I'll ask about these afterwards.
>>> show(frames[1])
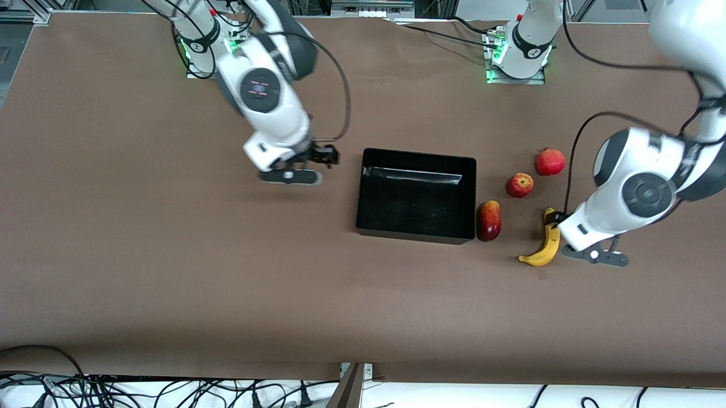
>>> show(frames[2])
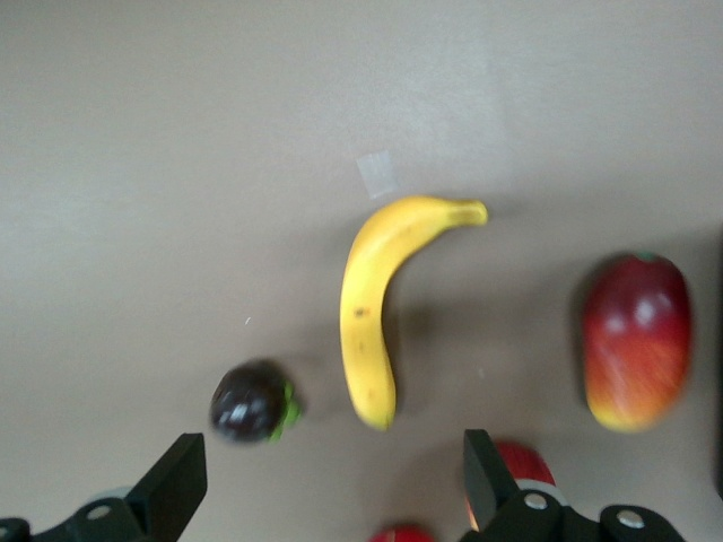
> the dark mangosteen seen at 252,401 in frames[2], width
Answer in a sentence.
The estimated width of the dark mangosteen seen at 252,401 in frames[2] is 7cm.
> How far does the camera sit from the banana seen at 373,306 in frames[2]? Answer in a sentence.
The scene depth at the banana seen at 373,306 in frames[2] is 31cm.
